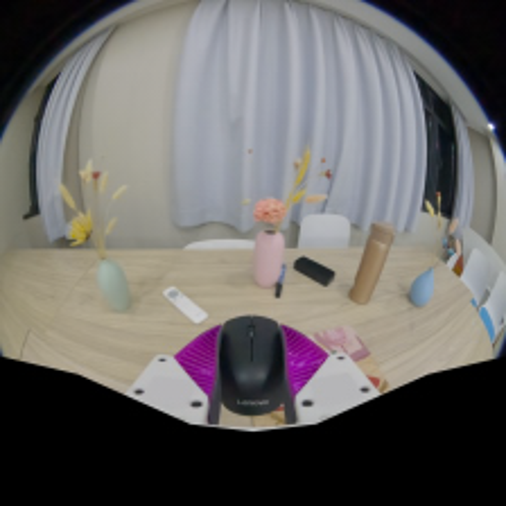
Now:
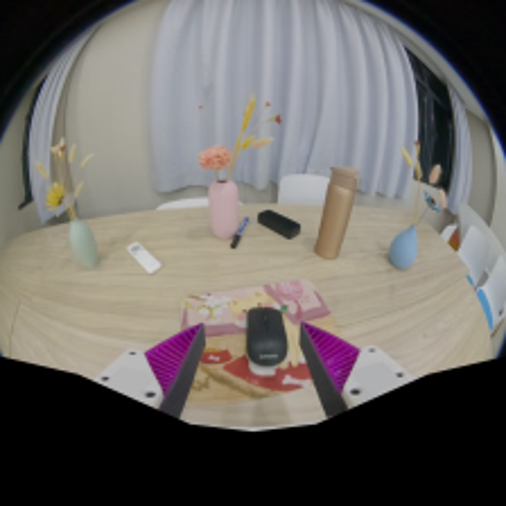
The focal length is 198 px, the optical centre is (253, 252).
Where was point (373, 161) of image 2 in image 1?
[386, 198]
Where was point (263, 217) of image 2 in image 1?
[299, 265]
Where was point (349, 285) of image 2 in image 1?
[381, 327]
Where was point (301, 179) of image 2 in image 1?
[320, 219]
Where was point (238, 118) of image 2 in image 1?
[263, 156]
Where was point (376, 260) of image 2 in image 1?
[399, 301]
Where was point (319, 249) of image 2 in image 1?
[354, 295]
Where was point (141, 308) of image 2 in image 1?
hidden
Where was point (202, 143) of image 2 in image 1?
[226, 180]
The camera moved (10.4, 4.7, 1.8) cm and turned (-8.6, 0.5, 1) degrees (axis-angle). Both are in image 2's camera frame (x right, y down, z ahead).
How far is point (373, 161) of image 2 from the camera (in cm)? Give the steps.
Same point in image 1: (386, 198)
Lens distortion: too large to triangulate
Estimated depth ≈ 93.0 cm
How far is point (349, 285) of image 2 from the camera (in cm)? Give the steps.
Same point in image 1: (381, 327)
Lens distortion: too large to triangulate
Estimated depth ≈ 38.6 cm
